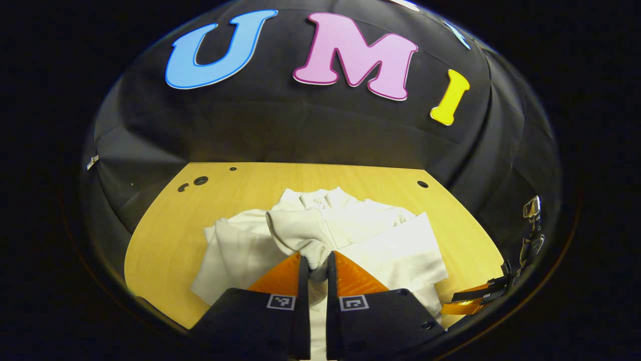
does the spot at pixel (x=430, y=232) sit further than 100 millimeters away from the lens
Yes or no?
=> yes
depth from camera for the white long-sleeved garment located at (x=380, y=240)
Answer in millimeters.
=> 300 millimeters
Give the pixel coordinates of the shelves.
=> not in the image
